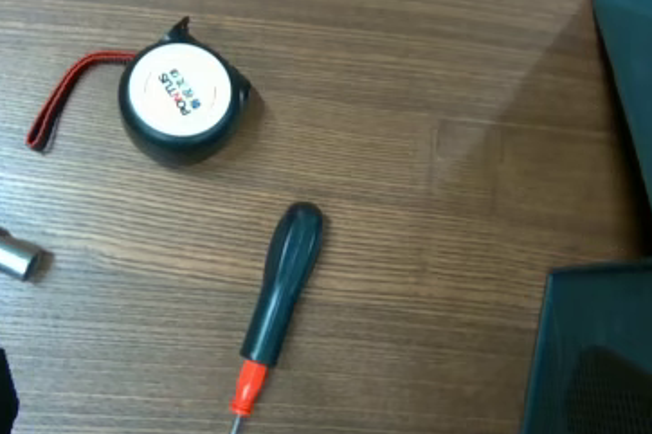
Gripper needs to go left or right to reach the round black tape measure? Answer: left
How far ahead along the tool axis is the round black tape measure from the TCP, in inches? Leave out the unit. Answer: 6.9
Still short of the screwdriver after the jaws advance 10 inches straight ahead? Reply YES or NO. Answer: NO.
